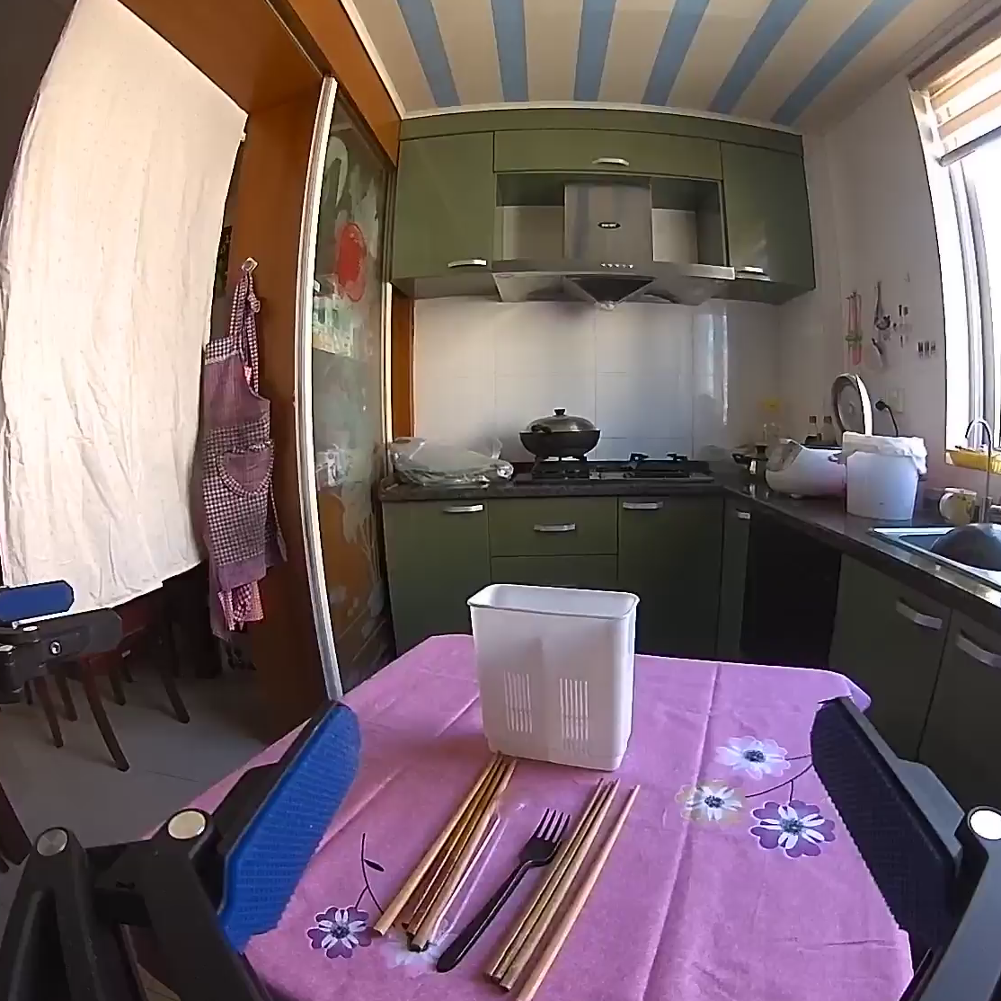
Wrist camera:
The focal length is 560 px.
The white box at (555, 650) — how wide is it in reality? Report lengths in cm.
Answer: 14.2 centimeters
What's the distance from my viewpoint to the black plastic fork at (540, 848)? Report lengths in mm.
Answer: 385 millimeters
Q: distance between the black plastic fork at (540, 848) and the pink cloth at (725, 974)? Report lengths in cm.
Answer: 17.6 centimeters
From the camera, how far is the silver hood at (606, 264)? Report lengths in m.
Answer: 1.878 meters
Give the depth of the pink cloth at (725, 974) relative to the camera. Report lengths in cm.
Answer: 26.1 centimeters
